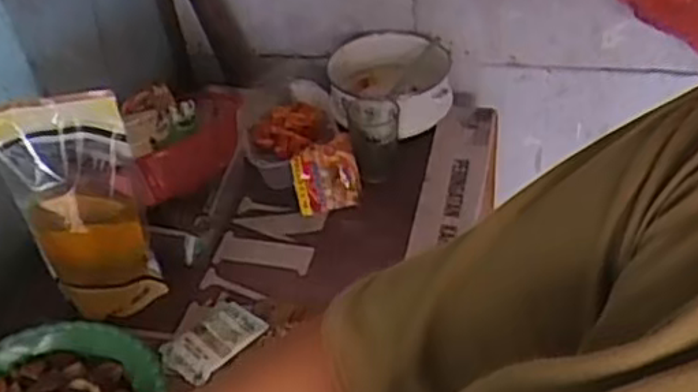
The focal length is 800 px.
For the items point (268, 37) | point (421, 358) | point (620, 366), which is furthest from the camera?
point (268, 37)

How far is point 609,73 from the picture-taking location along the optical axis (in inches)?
42.72

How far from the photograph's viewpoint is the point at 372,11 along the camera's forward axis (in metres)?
1.140

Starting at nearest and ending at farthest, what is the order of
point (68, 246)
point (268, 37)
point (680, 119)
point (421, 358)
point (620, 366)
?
1. point (620, 366)
2. point (680, 119)
3. point (421, 358)
4. point (68, 246)
5. point (268, 37)

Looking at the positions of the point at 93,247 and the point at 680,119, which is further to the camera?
the point at 93,247

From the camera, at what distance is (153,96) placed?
1.003 metres

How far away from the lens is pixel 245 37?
1195mm

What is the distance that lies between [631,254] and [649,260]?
0.51 inches

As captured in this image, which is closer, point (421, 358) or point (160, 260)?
point (421, 358)

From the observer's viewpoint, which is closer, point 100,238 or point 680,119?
point 680,119

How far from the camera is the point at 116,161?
785 millimetres

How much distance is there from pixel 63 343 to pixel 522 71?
27.32 inches

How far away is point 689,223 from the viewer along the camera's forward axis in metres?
0.204

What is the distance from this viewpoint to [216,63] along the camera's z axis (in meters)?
1.228

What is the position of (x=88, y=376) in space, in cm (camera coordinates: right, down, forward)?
(-23.8, 16.5, 73.8)

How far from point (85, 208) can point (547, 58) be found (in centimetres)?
63.4

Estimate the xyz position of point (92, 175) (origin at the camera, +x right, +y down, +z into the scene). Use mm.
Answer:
(-257, -21, 805)

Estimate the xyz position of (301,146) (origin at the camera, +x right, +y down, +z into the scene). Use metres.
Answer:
(-0.063, -0.066, 1.063)

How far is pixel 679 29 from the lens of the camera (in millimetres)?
894

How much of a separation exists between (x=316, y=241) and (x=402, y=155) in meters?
0.183

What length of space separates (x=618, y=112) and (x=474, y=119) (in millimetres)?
217

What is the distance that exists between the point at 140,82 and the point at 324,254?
382mm

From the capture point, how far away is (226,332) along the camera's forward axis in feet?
2.694
